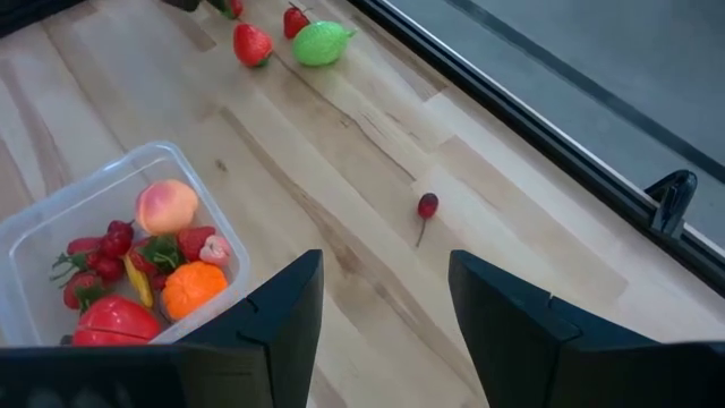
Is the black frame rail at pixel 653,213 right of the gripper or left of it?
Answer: right
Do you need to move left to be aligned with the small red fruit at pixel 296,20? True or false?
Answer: true
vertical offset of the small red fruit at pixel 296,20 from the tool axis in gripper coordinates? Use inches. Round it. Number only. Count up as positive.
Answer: 4
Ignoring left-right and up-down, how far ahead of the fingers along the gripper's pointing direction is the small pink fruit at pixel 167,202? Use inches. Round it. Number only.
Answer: 8
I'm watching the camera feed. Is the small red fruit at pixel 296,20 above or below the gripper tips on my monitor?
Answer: above
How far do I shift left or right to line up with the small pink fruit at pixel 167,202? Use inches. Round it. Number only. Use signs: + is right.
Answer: -7
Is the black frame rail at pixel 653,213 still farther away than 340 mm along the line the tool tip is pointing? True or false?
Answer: false
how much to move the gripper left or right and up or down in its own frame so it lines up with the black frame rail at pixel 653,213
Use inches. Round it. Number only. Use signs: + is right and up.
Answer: 11, -3
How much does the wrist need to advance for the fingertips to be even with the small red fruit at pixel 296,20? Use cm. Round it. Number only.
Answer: 42
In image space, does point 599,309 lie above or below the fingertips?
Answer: below
